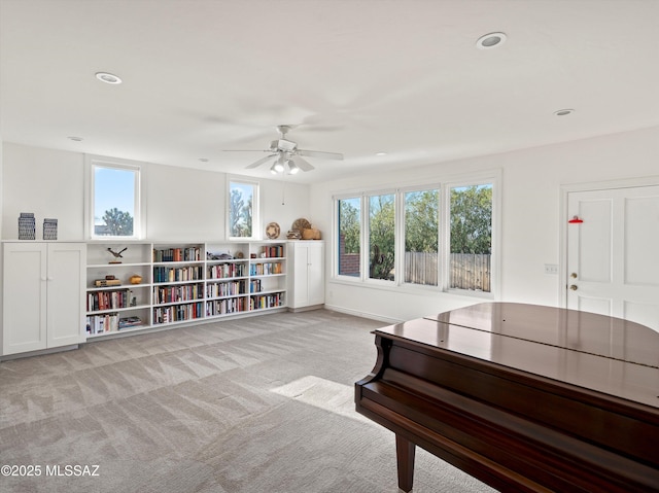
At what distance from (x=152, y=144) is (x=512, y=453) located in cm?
461

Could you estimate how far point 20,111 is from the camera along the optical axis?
3248 mm

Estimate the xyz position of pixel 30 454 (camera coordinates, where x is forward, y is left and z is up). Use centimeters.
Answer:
(228, 192, -133)

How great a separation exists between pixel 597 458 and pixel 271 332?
14.7 feet

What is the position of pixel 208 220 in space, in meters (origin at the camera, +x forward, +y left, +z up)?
(6.09, 2.08, 0.44)

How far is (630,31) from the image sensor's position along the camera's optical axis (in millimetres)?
1919

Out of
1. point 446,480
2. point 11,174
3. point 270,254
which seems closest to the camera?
point 446,480

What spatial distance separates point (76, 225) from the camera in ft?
15.9

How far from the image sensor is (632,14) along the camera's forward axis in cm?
178

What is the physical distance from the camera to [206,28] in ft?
6.34

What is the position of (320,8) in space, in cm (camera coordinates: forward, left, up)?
(175, 4, 117)

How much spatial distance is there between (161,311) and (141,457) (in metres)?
3.37

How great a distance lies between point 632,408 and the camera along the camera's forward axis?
1.12 m

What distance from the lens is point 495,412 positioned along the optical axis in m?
1.43

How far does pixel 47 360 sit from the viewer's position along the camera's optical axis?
403 cm

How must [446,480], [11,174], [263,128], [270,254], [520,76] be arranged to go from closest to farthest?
[446,480], [520,76], [263,128], [11,174], [270,254]

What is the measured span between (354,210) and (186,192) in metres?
2.95

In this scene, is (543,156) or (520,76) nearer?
(520,76)

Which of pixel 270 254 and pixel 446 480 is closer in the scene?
pixel 446 480

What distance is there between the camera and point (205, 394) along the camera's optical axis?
10.3ft

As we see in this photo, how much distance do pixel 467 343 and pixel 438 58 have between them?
1.72 meters

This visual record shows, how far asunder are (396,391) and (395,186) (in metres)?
4.54

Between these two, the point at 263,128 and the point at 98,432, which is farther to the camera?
the point at 263,128
